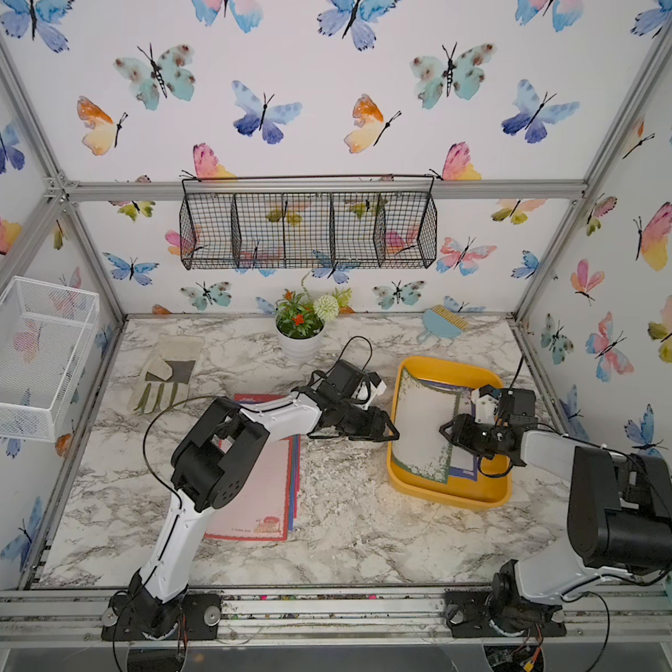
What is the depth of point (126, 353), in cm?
115.7
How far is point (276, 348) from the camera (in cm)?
113.8
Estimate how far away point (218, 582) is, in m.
0.795
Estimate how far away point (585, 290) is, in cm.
99.9
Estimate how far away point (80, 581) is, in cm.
79.5
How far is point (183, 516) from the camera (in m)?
0.585
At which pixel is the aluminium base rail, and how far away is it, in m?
(56, 615), 0.764 m
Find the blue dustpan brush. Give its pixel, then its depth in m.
(439, 323), 1.218 m
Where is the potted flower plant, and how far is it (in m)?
(301, 319), 1.017 m
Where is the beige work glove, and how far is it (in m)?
(162, 383), 1.073 m
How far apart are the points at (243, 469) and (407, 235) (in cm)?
71.8
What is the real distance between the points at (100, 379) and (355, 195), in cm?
81.8
